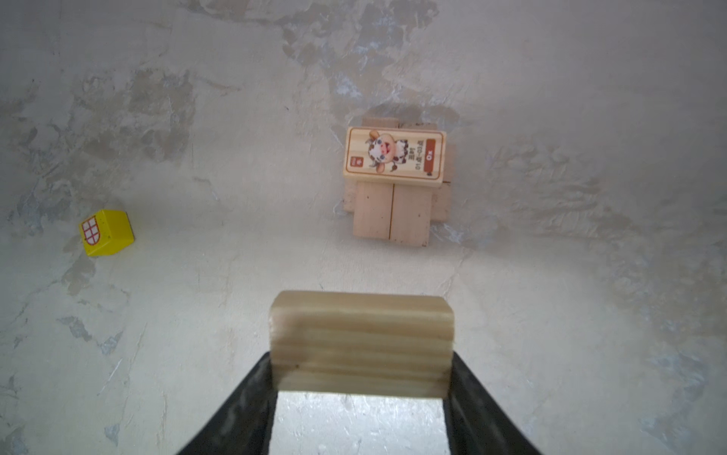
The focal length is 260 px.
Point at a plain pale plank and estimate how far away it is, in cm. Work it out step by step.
Position in the image: (349, 343)
Opposite edges: (270, 338), (452, 348)
Size in pixels = √((452 − 270)² + (348 − 338)²) = 182 px
Physical size ≈ 5.7 cm
Depth = focal length × physical size / size in pixels = 260 × 5.7 / 182 = 8.1 cm
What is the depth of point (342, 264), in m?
0.199
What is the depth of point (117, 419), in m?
0.224
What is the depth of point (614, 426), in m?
0.164
